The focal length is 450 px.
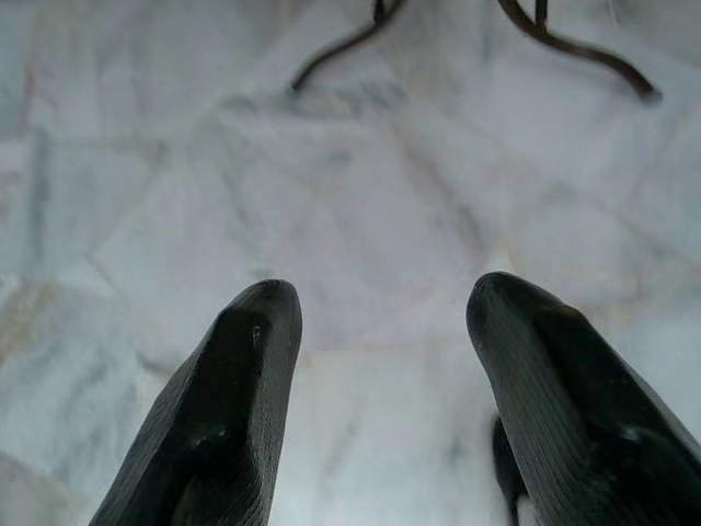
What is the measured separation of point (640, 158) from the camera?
0.792m

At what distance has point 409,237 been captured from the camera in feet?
2.600

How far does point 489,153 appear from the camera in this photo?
2.682 feet

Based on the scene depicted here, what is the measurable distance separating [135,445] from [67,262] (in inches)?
40.76

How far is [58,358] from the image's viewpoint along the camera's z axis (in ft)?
2.867

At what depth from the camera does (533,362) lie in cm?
7.2

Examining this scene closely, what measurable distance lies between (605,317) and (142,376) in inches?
31.25

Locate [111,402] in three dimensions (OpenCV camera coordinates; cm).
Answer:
(-45.0, 25.4, 82.1)

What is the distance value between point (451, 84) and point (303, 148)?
0.312 metres

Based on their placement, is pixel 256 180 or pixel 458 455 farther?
pixel 256 180

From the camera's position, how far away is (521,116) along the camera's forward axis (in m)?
0.828

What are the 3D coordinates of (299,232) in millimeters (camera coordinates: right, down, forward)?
(-103, -60, 838)

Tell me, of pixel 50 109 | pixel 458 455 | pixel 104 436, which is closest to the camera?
pixel 458 455

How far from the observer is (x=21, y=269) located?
95.0cm

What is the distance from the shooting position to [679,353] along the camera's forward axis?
62.7 cm

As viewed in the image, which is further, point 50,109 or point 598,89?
point 50,109

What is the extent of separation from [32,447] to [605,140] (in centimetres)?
120.6

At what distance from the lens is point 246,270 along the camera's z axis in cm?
83.6

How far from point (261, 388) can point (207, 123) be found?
3.214ft

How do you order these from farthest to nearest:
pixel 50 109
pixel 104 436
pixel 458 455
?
pixel 50 109 > pixel 104 436 > pixel 458 455

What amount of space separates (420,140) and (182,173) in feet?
1.605

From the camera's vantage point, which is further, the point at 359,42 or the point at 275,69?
the point at 275,69

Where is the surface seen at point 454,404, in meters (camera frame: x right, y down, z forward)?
(0.152, 0.213, 0.679)
